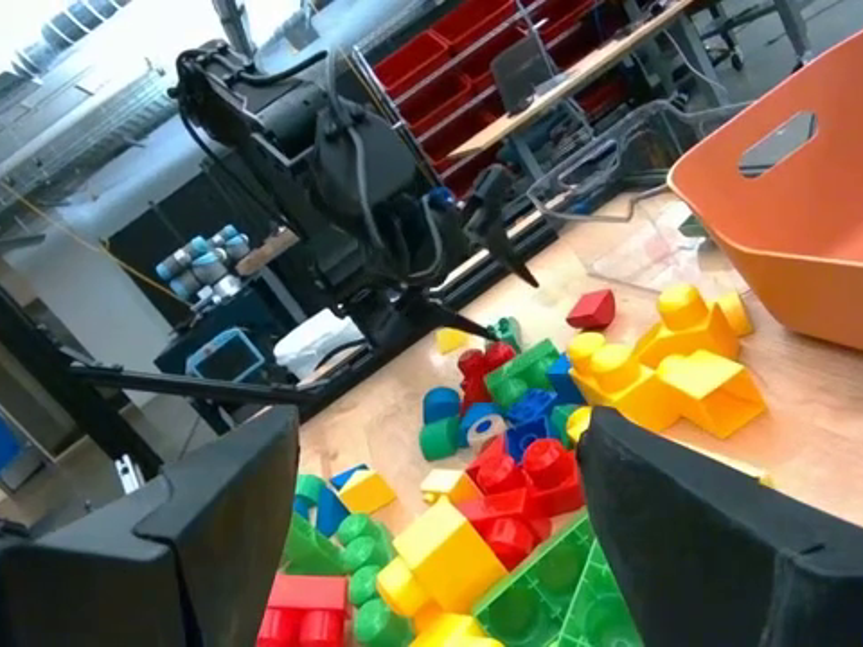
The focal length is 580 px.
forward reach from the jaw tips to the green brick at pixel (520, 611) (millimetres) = 117
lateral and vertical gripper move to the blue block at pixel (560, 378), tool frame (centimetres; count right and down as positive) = (+11.3, +13.0)
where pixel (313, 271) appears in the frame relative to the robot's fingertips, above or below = above
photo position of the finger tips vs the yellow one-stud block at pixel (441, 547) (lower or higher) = higher
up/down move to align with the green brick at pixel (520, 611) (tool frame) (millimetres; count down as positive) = +171
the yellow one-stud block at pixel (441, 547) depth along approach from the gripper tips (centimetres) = 13.7
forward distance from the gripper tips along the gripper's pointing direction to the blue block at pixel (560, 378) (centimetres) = 29.1
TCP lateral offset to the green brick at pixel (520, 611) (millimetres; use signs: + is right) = +52
